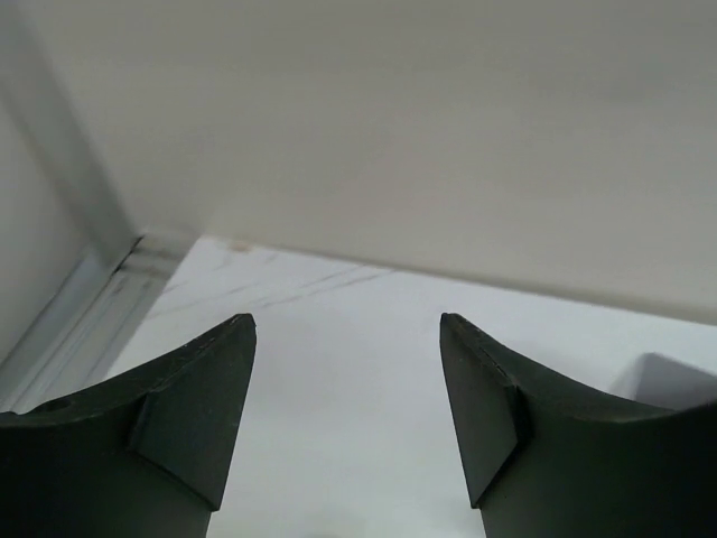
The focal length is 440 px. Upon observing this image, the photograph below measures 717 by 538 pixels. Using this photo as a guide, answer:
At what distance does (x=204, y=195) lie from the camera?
485 millimetres

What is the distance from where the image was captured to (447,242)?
46.9cm

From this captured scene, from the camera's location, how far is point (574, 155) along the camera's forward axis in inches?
14.31

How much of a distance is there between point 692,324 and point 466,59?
1.244 feet

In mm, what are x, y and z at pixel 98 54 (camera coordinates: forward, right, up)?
(377, -229, 192)

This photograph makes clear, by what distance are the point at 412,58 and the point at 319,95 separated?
3.31 inches

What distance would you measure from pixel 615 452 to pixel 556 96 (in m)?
0.342

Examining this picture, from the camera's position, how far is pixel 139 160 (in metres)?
0.464

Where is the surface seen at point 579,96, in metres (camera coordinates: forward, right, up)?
(0.327, 0.164, 0.134)

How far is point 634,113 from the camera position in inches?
12.89

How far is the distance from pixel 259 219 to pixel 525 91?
0.994ft

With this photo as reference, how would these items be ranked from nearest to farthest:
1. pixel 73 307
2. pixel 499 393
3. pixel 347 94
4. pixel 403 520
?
1. pixel 499 393
2. pixel 403 520
3. pixel 347 94
4. pixel 73 307

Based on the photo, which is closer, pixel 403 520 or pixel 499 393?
pixel 499 393

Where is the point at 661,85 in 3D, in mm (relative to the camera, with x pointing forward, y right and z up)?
(310, 214, 135)

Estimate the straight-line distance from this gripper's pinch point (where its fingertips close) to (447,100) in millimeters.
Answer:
264

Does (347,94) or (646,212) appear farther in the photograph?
(646,212)

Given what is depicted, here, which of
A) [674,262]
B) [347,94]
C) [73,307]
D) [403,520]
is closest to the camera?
[403,520]

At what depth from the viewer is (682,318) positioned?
485 mm

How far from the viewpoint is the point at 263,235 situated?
0.517 m

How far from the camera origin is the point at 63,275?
56.0 centimetres

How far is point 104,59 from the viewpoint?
0.380 m

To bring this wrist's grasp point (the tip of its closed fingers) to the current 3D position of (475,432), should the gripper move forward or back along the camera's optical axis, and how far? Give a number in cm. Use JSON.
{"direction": "back", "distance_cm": 4.6}

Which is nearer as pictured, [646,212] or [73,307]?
[646,212]

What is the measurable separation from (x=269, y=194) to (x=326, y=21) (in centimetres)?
19.1

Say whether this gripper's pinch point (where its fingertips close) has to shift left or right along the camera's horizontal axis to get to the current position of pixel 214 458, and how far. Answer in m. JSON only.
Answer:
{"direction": "left", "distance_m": 0.031}

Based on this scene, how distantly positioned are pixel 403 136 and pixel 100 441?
358mm

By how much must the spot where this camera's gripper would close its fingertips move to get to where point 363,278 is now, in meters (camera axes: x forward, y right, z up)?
(0.349, 0.008, 0.013)
